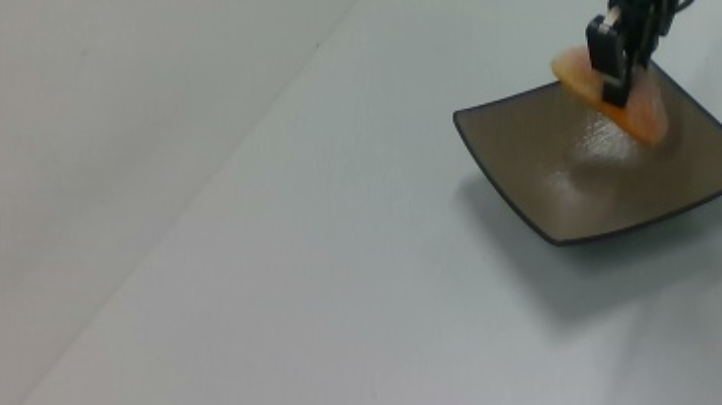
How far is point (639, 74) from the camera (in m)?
1.061
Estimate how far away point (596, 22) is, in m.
0.961
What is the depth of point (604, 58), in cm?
99.9
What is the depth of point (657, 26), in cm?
102.2
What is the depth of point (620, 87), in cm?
102.9
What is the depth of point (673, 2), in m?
1.044
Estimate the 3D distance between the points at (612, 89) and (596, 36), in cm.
7.8
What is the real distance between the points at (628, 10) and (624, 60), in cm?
5.7
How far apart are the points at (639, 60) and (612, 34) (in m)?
0.105
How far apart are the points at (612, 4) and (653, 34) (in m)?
0.078
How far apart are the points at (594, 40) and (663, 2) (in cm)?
7.5
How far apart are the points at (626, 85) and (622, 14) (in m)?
0.082
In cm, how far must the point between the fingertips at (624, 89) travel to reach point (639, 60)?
3.0
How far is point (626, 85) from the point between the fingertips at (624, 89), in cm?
3.2
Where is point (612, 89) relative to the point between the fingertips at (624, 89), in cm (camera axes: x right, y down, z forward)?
-1.4, 0.0, -3.0
